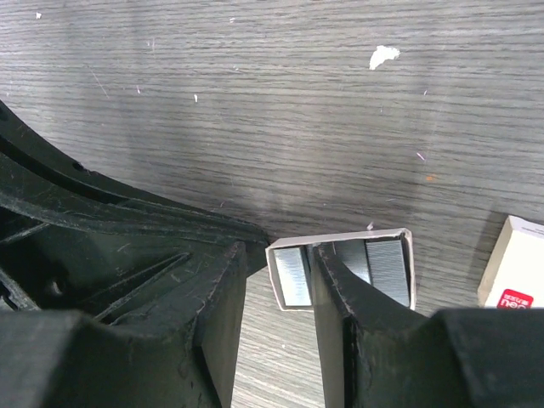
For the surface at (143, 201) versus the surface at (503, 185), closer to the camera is the surface at (503, 185).
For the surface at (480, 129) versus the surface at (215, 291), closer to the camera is the surface at (215, 291).
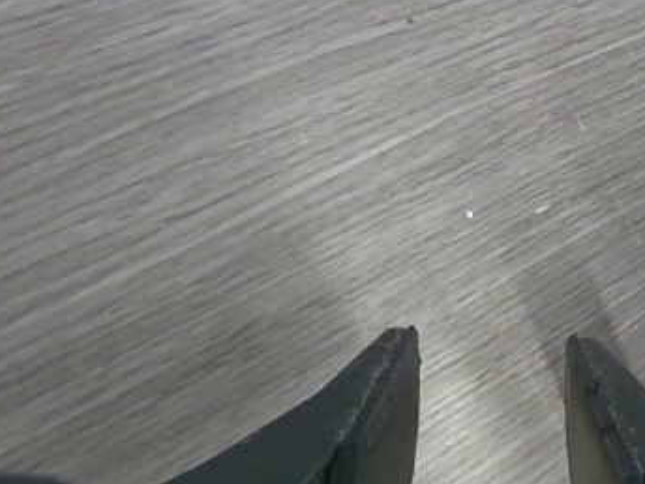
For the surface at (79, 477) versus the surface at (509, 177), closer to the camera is the surface at (79, 477).
